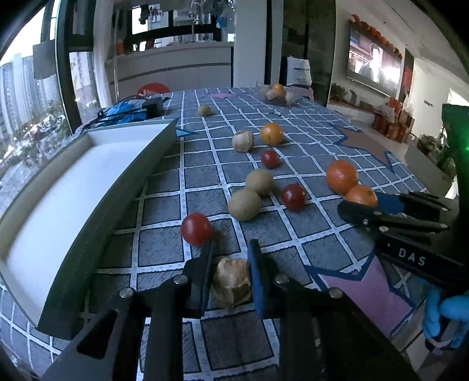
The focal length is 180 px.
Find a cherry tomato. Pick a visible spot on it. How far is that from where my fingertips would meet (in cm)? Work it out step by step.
Where the fingertips would meet: at (229, 247), depth ≈ 13.1 cm
Cherry tomato: at (196, 228), depth ≈ 12.2 cm
Ahead = object depth − fingertip depth = 12.2 − 13.1 = -0.9 cm
Right of the fingertips ≈ -2.3 cm
Down from the fingertips ≈ -1.6 cm
Total distance = √(ahead² + right² + down²) = √((-0.9)² + (-2.3)² + (-1.6)²) = 2.9 cm
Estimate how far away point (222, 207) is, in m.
0.16
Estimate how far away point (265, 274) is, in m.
0.08
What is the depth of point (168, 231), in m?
0.14
